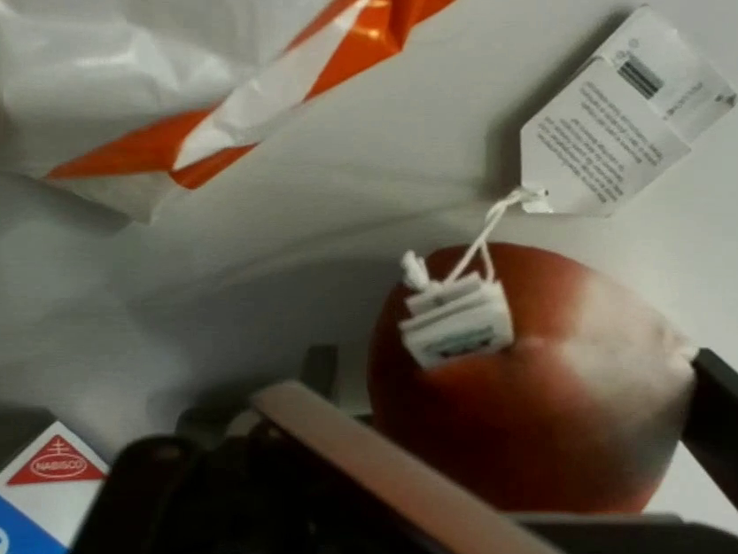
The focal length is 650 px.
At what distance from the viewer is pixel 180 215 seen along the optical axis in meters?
0.216

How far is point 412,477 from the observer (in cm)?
9.3

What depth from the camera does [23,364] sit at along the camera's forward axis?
0.915 feet

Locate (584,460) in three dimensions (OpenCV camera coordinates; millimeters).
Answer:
(44, 37, 131)

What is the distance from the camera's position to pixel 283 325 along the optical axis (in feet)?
0.734

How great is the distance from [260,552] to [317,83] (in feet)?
0.291

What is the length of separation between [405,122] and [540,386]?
0.083 m

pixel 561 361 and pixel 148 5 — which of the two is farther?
pixel 561 361

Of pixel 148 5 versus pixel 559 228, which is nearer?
pixel 148 5

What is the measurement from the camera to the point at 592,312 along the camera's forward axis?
5.49 inches

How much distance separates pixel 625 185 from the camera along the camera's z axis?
16.4 cm

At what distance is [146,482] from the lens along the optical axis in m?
0.099

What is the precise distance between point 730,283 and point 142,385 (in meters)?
0.211

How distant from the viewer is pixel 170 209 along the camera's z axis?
0.712 ft

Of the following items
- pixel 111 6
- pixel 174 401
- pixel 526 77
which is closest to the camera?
pixel 111 6

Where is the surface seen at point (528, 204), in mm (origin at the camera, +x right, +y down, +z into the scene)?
(43, -19, 172)

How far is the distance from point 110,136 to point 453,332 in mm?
73

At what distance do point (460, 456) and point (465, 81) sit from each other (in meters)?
0.093

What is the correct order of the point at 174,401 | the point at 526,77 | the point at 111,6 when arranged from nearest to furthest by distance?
the point at 111,6 → the point at 526,77 → the point at 174,401

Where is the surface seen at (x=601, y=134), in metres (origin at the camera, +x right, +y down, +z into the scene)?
(0.058, -0.035, 0.160)

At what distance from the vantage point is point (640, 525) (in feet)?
0.307

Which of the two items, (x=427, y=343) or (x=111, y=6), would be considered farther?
(x=427, y=343)

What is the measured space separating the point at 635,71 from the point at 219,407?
18.6 cm
